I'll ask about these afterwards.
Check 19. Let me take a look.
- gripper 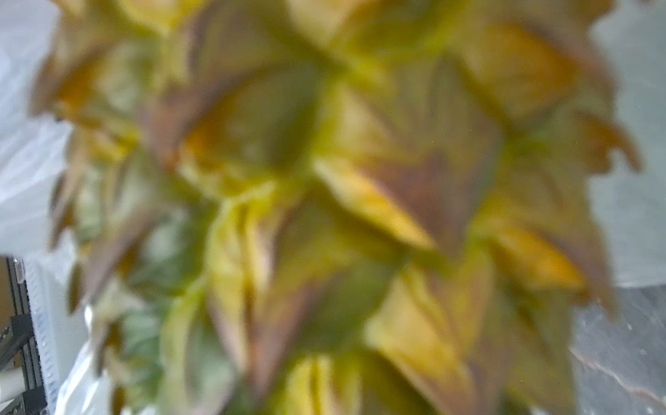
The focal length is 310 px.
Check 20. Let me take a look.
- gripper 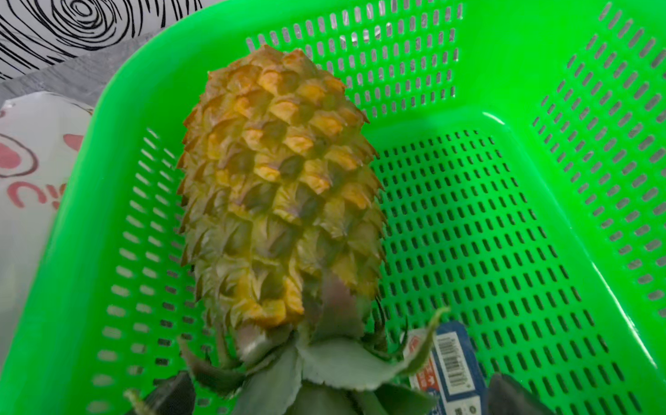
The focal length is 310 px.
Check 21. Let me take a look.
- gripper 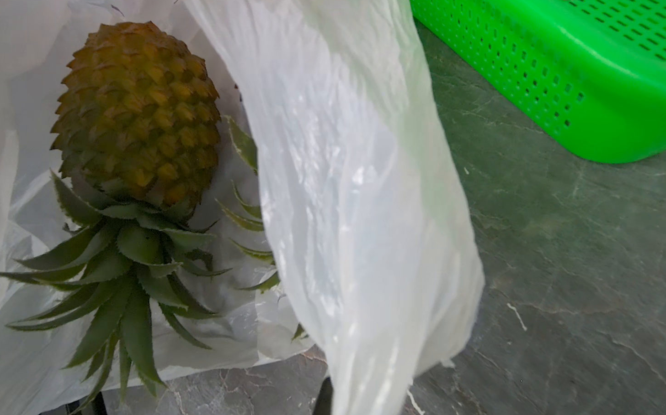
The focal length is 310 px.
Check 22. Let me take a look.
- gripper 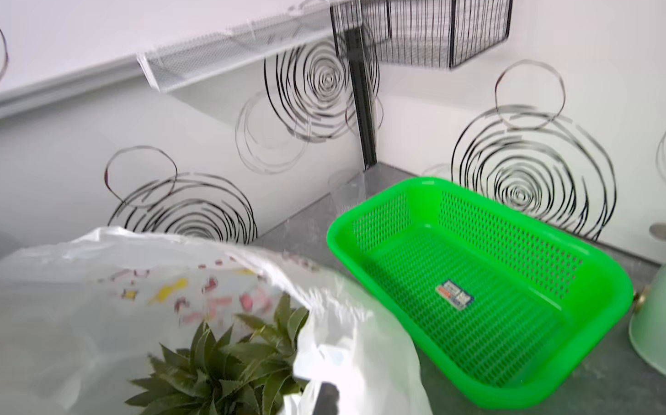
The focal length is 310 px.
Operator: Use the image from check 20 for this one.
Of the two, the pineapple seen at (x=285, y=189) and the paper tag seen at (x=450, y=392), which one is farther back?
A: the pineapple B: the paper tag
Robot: B
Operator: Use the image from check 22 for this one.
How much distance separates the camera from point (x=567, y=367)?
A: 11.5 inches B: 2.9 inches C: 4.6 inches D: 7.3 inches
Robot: A
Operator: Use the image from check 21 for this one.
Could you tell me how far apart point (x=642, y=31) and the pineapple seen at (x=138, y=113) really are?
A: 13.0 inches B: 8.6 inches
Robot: A
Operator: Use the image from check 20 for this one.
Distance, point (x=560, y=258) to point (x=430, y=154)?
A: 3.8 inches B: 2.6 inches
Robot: A
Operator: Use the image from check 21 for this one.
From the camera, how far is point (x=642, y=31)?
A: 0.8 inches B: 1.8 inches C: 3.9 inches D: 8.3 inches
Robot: D
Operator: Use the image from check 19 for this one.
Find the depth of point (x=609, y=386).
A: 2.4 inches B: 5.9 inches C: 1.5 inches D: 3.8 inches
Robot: B
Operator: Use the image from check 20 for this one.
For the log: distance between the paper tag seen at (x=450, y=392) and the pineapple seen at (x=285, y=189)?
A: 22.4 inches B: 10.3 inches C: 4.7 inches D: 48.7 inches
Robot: C
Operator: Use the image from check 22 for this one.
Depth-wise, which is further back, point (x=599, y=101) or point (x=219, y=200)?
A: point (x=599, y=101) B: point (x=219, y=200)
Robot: B
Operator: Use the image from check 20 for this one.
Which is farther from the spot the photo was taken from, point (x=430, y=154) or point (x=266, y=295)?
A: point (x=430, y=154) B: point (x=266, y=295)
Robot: A
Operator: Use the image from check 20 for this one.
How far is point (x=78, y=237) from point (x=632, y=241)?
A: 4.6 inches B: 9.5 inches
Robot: B
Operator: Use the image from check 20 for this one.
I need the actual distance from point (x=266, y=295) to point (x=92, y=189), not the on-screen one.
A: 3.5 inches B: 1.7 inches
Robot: A
